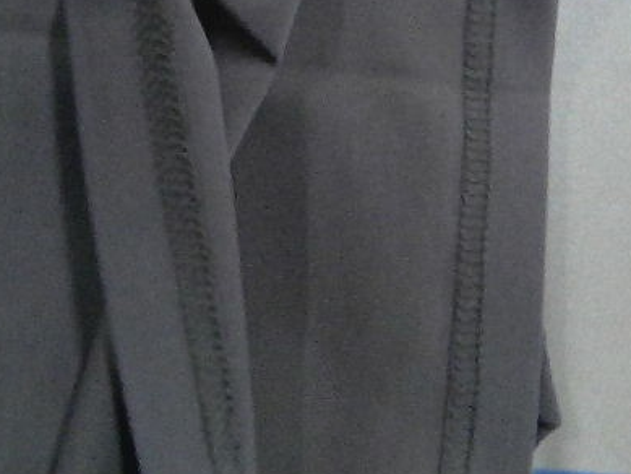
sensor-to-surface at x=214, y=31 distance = 16.0 cm
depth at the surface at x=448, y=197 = 17.2 cm
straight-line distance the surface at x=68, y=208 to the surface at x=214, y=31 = 4.9 cm
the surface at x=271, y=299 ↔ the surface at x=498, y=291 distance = 5.2 cm
